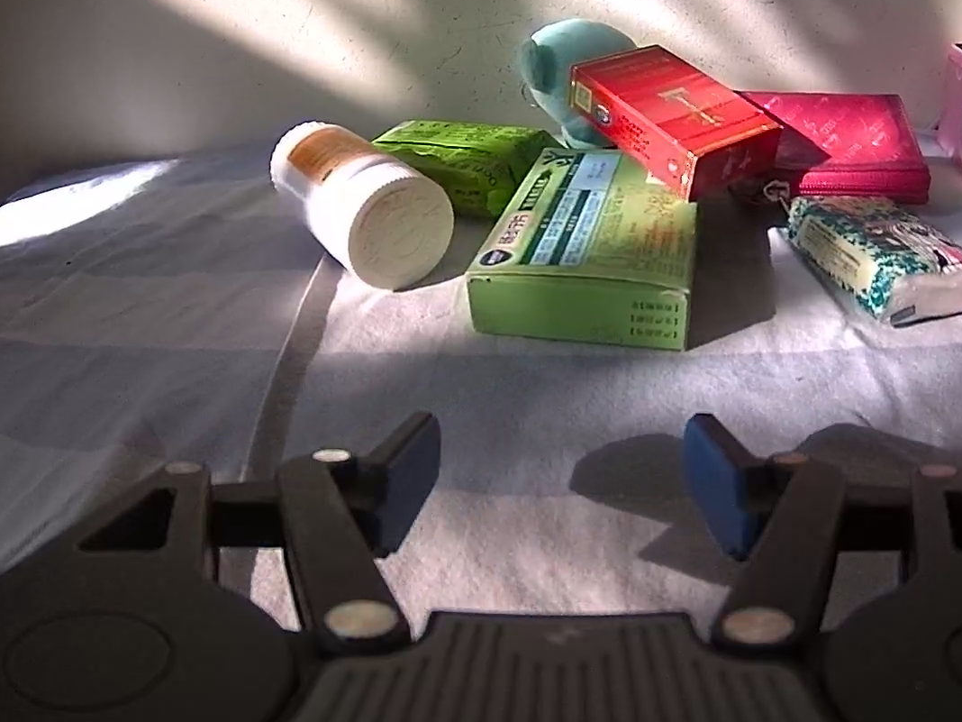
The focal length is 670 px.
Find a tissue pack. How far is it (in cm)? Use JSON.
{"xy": [881, 254], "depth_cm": 23.0}
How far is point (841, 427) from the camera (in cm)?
19.5
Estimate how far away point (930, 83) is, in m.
0.417
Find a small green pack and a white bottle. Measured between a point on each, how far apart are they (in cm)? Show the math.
Small green pack: at (467, 156), depth ≈ 34.3 cm
White bottle: at (365, 205), depth ≈ 25.4 cm
Difference in the image plane ≈ 4.4 cm
Depth difference = 34.3 - 25.4 = 8.9 cm
Total distance = sqrt(difference in the image plane^2 + depth difference^2) = sqrt(4.4^2 + 8.9^2) = 9.9 cm
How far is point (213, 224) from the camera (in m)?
0.348
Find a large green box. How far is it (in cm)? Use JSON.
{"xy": [590, 250], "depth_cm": 24.2}
